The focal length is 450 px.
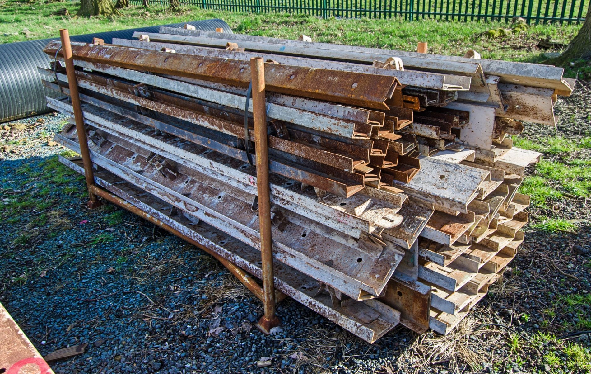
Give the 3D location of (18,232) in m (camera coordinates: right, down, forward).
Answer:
(-3.03, 0.50, 4.98)

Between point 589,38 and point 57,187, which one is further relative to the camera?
point 589,38

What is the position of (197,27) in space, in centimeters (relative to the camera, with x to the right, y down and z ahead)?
(-227, -367, 1050)

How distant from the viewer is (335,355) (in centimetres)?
312

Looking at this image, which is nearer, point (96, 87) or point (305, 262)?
point (305, 262)

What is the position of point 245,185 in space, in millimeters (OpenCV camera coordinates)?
(-364, -9, 3313)

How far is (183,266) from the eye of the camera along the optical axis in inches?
166

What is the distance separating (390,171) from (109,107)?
312cm

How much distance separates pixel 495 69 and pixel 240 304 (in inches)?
101

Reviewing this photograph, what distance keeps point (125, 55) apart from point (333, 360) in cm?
312

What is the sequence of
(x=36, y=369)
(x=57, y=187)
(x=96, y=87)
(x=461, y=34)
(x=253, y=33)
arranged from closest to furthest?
(x=36, y=369) → (x=96, y=87) → (x=57, y=187) → (x=461, y=34) → (x=253, y=33)

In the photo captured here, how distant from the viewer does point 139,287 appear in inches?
157

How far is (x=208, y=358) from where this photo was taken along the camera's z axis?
125 inches

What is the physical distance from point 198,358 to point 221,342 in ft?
0.64

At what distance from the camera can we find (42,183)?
6132 mm

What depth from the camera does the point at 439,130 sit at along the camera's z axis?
119 inches

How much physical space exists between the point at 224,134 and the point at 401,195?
162 centimetres

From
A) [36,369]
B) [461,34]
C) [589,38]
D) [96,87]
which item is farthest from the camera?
[461,34]

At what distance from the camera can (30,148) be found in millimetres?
7356

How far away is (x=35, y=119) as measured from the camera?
8603mm

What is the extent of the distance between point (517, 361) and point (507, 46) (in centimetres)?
777

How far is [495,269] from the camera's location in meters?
3.46

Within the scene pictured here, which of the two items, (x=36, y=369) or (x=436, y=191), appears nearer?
(x=36, y=369)
